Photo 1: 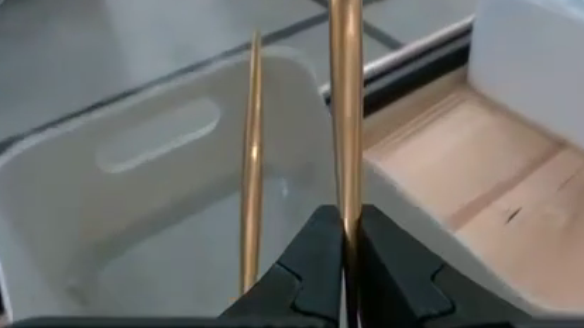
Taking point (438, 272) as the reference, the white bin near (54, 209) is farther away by 12.2 cm.
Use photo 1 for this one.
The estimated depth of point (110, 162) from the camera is 20.8 cm.
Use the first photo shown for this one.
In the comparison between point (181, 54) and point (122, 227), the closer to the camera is point (122, 227).
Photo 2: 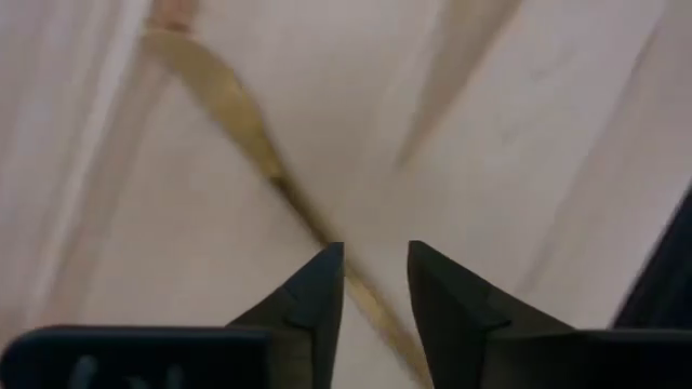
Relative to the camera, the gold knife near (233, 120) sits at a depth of 12.6 cm.
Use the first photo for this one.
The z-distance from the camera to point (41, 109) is 171.8 cm.
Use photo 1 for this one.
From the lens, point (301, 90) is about 21.7 cm away.
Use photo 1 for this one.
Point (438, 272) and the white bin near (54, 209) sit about 17.2 cm from each other.
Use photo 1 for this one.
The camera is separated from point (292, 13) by 213.3 cm.
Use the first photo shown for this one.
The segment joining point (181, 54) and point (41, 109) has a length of 57.3 cm.
